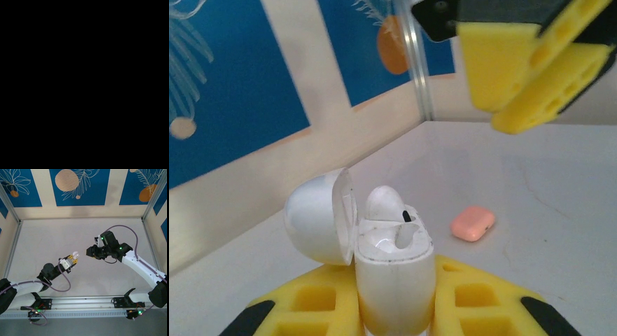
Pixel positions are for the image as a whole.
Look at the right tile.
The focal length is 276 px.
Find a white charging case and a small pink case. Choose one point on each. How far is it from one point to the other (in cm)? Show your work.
White charging case: at (393, 268), depth ≈ 6.0 cm
Small pink case: at (473, 222), depth ≈ 36.1 cm
Gap in the image plane ≈ 11.7 cm
Depth gap = 36.1 - 6.0 = 30.1 cm
Distance = sqrt(gap in the image plane^2 + depth gap^2) = sqrt(11.7^2 + 30.1^2) = 32.3 cm
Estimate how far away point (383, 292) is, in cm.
6.1
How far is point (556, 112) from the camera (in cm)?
15.2
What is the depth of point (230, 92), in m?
0.522
